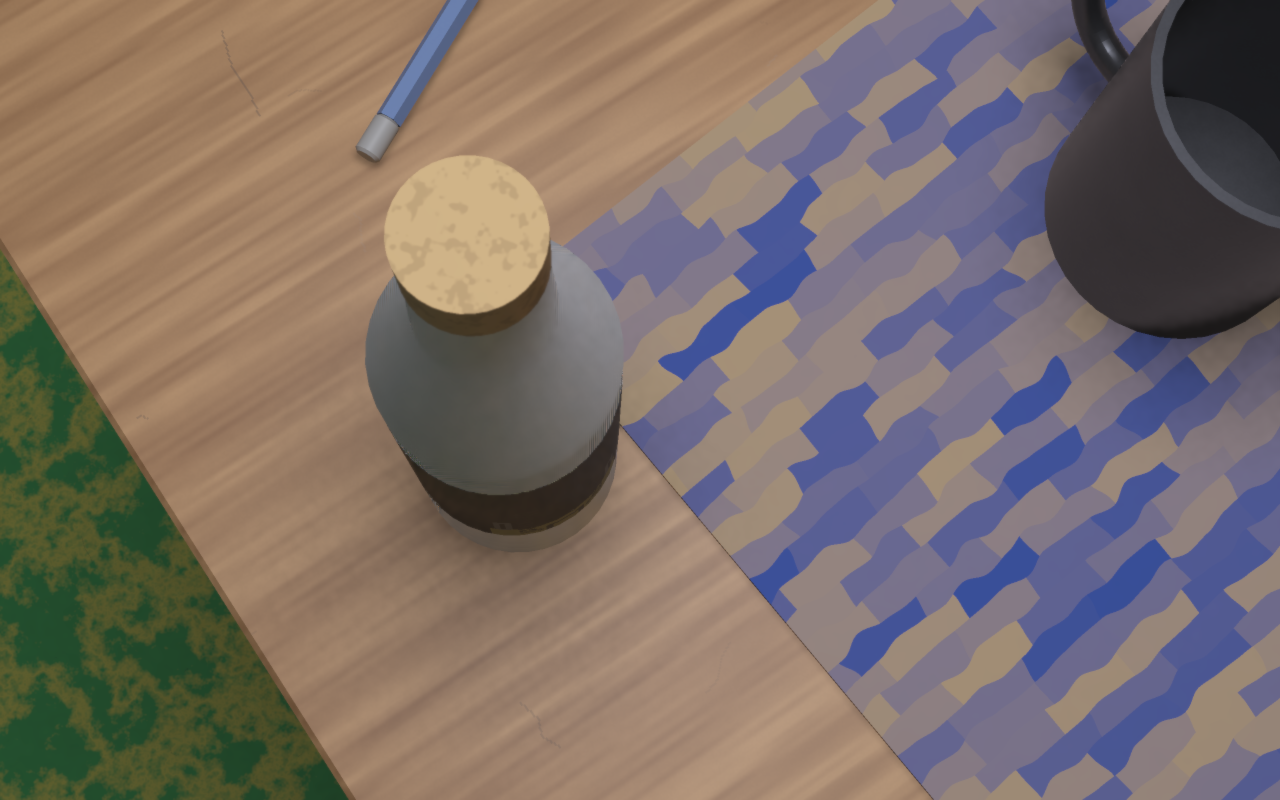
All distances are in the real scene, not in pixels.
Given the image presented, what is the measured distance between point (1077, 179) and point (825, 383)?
0.318ft

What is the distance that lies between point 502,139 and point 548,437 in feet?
0.641

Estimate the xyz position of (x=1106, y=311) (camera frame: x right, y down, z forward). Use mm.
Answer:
(145, -28, 561)

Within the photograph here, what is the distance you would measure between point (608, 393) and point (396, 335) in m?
0.052

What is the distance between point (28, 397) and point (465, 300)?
1281 mm

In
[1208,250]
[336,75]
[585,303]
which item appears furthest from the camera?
[336,75]

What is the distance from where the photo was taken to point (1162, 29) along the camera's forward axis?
46.5cm

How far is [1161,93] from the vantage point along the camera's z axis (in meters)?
0.461

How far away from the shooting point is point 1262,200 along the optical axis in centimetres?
56.9

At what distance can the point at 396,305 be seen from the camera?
1.285 feet

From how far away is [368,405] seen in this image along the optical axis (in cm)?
55.5

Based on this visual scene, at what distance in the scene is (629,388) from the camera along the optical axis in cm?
55.6

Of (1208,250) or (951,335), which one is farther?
(951,335)

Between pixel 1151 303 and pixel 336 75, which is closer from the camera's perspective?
pixel 1151 303

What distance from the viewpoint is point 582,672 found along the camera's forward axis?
1.772 ft

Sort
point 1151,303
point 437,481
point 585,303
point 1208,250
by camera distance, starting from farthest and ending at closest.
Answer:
point 1151,303 → point 1208,250 → point 437,481 → point 585,303

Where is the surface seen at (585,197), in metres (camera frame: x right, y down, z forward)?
(-0.017, -0.064, 0.570)

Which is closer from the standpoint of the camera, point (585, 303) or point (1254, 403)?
point (585, 303)

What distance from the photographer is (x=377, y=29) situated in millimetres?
580

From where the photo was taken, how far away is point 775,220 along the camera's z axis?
1.864 ft

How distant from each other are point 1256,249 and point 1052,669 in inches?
5.67

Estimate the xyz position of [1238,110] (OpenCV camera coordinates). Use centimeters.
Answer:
(19.0, -9.2, 57.1)

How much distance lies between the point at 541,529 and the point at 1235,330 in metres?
0.230
